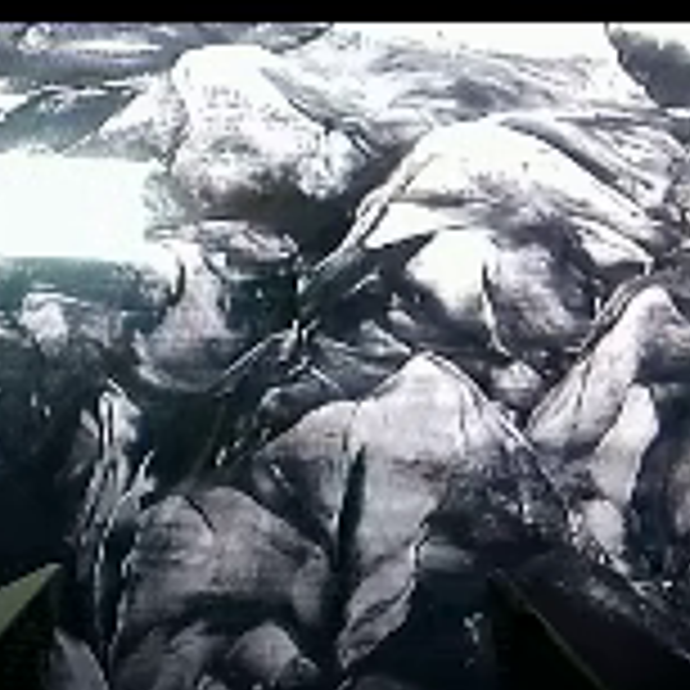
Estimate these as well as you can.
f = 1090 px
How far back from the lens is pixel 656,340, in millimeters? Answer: About 299 millimeters.
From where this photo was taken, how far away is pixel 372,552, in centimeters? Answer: About 31.6 centimeters.
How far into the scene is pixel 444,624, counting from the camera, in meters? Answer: About 0.323 meters.
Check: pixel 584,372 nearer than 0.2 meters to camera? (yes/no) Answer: No.
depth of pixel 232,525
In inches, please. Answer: About 12.3 inches.
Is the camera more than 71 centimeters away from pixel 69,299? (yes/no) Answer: No.
